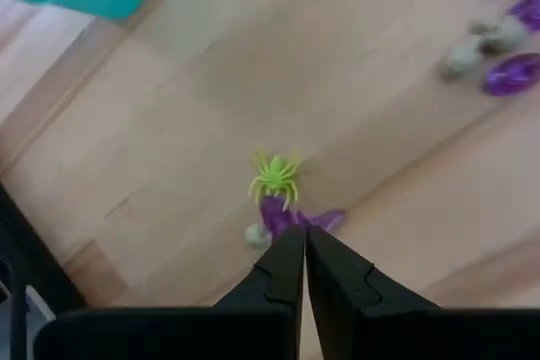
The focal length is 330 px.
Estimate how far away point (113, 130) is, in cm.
18.6
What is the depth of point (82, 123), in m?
0.19
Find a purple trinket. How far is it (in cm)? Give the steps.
Pixel: (513, 76)
Opposite edges: (509, 59), (524, 90)
Size in the image = √((524 − 509)² + (90 − 59)²) = 34 px
Real size ≈ 1.5 cm
Depth = focal length × real size ÷ size in the image = 330 × 1.5 ÷ 34 = 14.6 cm
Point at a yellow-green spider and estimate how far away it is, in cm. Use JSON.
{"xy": [275, 183], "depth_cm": 17.0}
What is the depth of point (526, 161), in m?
0.14
